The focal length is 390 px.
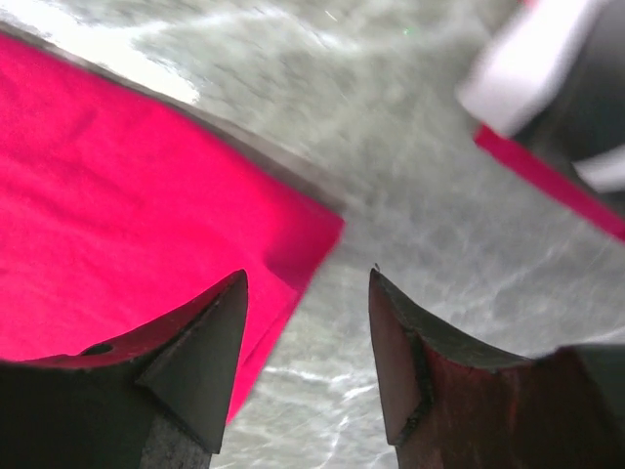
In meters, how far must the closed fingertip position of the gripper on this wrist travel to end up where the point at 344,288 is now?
0.04

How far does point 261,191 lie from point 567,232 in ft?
0.43

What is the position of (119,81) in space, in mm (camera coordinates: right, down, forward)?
(-75, -57, 143)

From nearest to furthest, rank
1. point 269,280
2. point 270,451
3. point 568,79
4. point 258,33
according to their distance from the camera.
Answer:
point 568,79, point 258,33, point 269,280, point 270,451

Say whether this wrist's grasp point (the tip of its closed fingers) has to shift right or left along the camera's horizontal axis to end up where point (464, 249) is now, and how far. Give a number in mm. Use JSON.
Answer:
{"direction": "right", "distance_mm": 70}

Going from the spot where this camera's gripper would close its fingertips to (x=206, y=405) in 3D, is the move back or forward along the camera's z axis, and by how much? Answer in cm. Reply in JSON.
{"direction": "back", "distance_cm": 5.3}

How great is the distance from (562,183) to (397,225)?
6.4 cm

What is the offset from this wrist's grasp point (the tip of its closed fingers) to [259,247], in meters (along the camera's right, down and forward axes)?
(-0.023, -0.012, 0.027)

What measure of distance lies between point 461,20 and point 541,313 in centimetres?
14.1

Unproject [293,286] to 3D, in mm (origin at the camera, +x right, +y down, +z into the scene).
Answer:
(-13, 26, 187)

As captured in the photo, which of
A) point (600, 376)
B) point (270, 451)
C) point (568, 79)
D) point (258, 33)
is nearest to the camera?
point (600, 376)

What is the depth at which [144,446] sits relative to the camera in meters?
0.07

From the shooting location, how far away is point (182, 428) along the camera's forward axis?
0.08m

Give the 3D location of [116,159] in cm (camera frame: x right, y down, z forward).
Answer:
(-8.5, -3.0, 15.9)

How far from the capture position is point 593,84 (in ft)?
0.28

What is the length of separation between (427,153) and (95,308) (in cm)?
18.8

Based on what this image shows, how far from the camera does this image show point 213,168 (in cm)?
15.7

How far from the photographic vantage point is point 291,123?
0.15 meters

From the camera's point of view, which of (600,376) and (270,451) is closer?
(600,376)

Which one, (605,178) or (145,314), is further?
(145,314)

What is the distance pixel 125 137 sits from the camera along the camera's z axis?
0.15m

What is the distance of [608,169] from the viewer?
94mm

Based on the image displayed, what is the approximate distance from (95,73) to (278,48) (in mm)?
70

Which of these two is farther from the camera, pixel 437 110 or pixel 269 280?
pixel 269 280

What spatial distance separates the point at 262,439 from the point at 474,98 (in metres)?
0.26

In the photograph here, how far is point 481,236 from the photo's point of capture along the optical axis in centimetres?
16.6

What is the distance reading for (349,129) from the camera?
0.15 m
